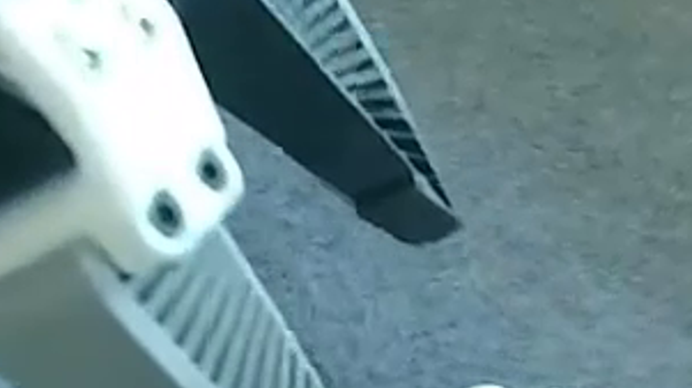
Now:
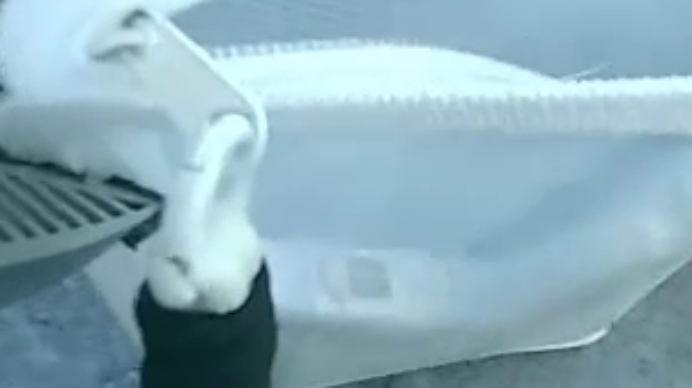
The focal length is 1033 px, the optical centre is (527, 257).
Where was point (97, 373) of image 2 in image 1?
out of view
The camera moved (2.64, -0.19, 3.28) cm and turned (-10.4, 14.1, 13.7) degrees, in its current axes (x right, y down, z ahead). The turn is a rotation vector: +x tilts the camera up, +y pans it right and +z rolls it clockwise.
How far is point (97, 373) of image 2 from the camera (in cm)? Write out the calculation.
Same point in image 1: out of view, so can't triangulate
Depth by eye ≈ 29.1 cm
